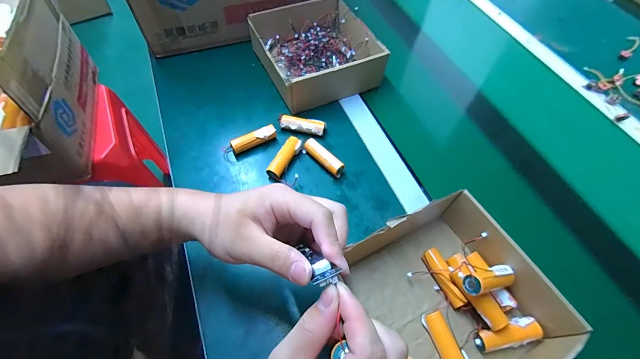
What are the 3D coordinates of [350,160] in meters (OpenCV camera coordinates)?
(0.048, -0.030, 0.482)

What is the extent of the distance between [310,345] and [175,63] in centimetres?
58.9

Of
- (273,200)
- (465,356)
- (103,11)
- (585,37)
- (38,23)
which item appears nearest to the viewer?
(273,200)

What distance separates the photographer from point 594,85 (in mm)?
604

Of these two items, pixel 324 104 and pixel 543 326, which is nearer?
pixel 543 326

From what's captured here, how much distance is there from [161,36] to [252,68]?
16.9 cm

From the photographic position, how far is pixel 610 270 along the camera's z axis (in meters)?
0.53

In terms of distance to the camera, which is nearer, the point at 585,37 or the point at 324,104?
the point at 324,104

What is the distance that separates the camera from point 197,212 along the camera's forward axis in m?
0.27

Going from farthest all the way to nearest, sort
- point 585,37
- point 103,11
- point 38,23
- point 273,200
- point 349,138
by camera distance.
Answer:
point 103,11
point 585,37
point 38,23
point 349,138
point 273,200

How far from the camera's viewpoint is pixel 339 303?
0.679ft

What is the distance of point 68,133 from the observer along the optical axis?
630mm

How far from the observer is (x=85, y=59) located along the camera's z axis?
30.81 inches

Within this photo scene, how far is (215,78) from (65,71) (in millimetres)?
354

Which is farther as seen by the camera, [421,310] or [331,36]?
[331,36]

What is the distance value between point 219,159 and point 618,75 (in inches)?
30.79

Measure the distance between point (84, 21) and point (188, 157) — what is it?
2212 millimetres

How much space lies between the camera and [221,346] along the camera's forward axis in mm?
347

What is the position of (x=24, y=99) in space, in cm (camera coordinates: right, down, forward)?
(-49.3, -13.4, 51.4)

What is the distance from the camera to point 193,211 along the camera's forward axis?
26.6 cm

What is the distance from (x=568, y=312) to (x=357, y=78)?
41.8 cm

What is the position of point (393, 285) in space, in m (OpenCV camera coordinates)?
(0.092, 0.133, 0.383)

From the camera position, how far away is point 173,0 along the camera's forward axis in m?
0.52
